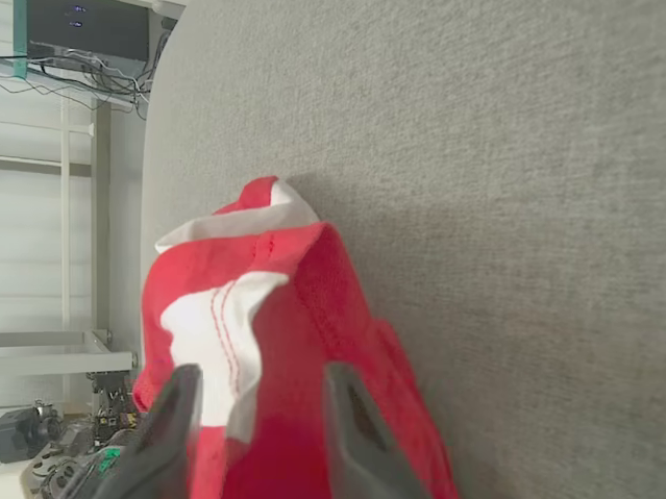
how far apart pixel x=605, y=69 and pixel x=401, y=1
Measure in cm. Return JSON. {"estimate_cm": 9.0}
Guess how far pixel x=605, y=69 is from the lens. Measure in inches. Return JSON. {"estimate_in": 5.2}
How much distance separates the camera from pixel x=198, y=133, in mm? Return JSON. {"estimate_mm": 406}
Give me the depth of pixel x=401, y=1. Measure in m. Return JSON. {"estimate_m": 0.200}
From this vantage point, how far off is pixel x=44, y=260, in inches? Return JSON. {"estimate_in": 101.8}
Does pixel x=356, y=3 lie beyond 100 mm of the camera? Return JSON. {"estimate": true}
